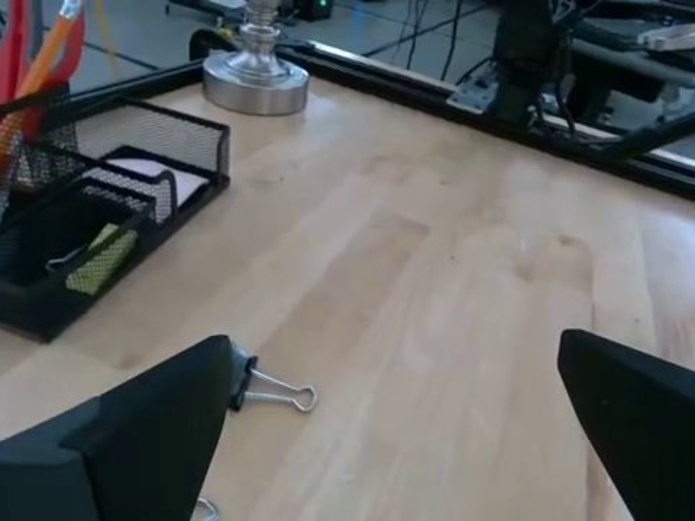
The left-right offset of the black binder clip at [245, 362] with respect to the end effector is 7 centimeters left.
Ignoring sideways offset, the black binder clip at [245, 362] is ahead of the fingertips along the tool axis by 13 centimeters.
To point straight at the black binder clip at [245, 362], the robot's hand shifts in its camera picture down.
